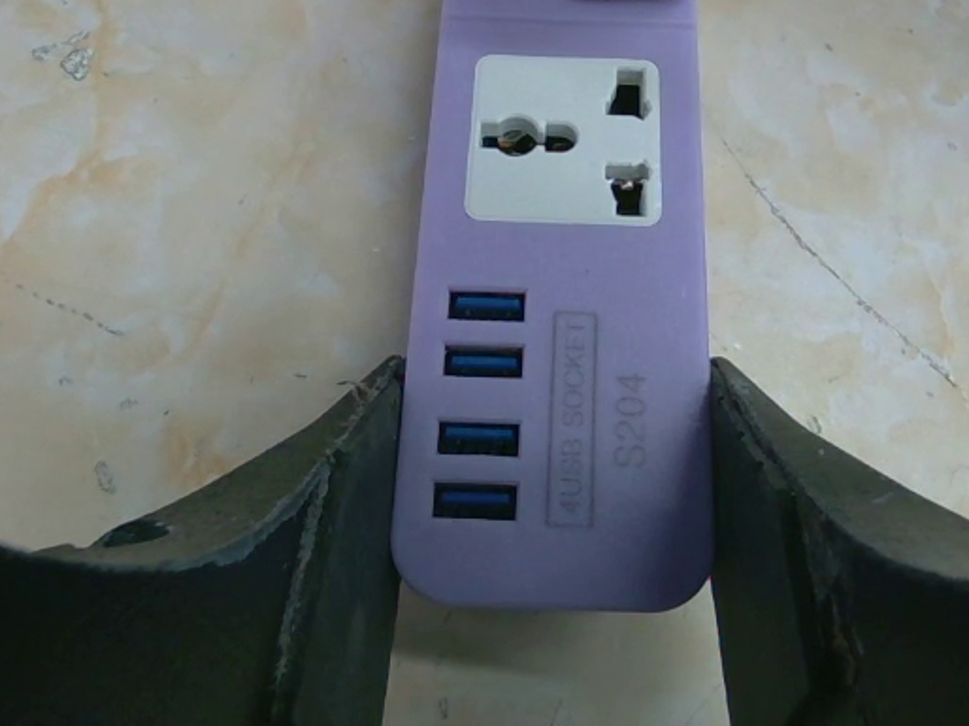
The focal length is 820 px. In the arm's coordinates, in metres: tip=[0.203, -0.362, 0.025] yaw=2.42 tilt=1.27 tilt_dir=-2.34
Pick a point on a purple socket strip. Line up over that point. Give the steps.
Purple socket strip: pixel (551, 491)
Going straight down, the gripper lands at: (556, 379)
Gap right in the picture ≈ -0.003 m
Gap up in the picture ≈ -0.022 m
Picture right, in the arm's axes = (cos(yaw), sin(yaw)) = (cos(2.42), sin(2.42)) = (-0.751, 0.661)
Picture up, in the arm's axes = (-sin(yaw), cos(yaw)) = (-0.661, -0.751)
Move = gap right · picture right + gap up · picture up = -0.003 · (-0.751, 0.661) + (-0.022) · (-0.661, -0.751) = (0.017, 0.015) m
New position = tip + move = (0.203, -0.362) + (0.017, 0.015) = (0.220, -0.347) m
Distance to move = √(0.017² + 0.015²) = 0.023 m
Already lined up (within 0.02 m)? 0.023 ≥ 0.02, so no
